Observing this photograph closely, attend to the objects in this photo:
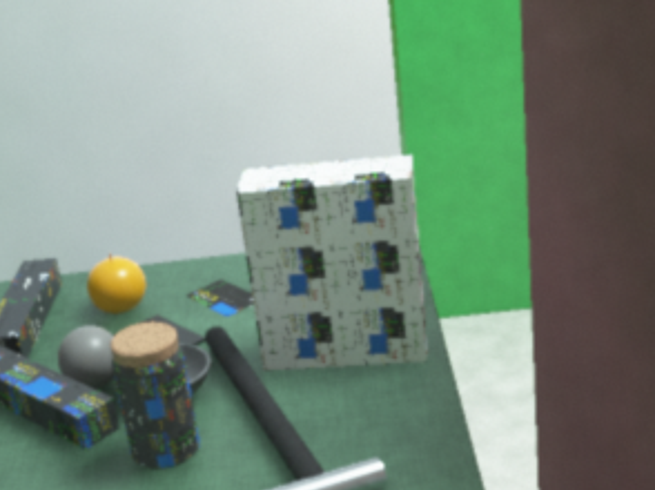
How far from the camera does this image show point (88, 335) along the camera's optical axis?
3.849ft

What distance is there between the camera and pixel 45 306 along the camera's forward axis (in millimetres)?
1367

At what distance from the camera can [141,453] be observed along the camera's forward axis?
104.5 centimetres

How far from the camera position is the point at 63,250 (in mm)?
1813

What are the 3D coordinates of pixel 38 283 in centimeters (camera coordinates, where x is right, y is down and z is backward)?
(-34.5, 4.6, -136.8)

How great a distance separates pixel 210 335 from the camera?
123.5 centimetres

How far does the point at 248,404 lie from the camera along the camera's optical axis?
1.114 metres

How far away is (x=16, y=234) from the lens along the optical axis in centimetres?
179.8

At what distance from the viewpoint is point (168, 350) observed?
1013mm

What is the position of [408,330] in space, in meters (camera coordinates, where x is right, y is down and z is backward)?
(0.080, 0.086, -1.169)

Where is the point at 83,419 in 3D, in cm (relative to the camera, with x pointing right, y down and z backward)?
(-23.2, 16.6, -108.7)

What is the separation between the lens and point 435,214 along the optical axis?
2616mm
